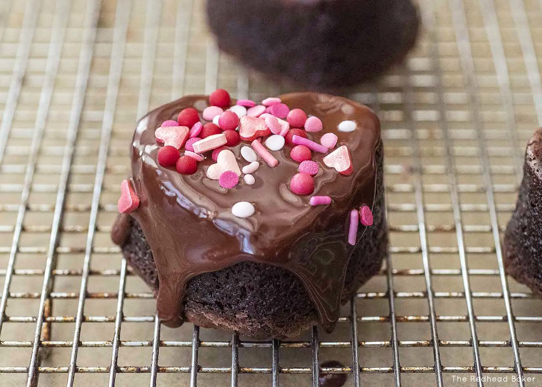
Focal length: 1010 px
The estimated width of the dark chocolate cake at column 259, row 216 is 5.3 cm.
